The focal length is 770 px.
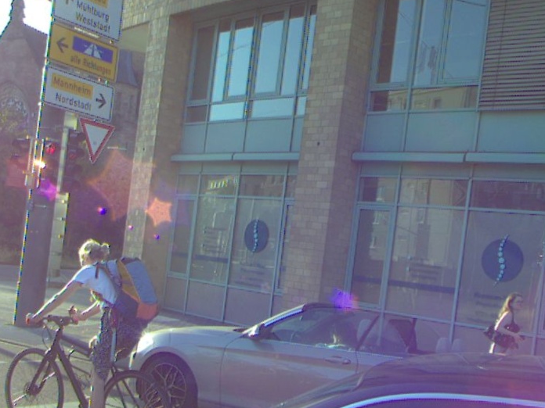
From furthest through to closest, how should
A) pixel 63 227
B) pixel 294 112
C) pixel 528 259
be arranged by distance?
1. pixel 63 227
2. pixel 294 112
3. pixel 528 259

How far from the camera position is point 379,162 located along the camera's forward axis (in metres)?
14.6

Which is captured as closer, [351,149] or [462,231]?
[462,231]

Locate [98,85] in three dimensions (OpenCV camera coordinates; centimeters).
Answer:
(-314, -204, 1385)

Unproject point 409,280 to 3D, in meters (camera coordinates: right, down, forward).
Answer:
(2.47, 1.34, 14.17)

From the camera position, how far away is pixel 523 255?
13.0 meters

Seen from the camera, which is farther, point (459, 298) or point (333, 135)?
point (333, 135)

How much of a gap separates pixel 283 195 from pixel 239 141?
10.3 ft

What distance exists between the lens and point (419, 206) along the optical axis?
14191mm

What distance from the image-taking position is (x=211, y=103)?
60.0 feet

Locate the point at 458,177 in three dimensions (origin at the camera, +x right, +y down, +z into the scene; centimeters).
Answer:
(320, -43, 1380)

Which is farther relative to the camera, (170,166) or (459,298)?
(170,166)

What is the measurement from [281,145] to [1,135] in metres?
43.1

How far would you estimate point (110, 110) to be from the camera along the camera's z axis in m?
14.1

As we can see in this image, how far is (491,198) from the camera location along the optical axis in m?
16.2

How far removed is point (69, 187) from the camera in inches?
907

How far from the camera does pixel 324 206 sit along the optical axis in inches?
574

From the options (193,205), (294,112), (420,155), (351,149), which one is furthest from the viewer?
(193,205)

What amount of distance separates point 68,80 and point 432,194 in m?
7.20

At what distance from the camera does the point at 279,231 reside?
16131mm

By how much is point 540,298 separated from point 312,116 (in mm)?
5261

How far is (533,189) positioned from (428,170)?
1868 mm

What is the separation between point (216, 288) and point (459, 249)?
232 inches
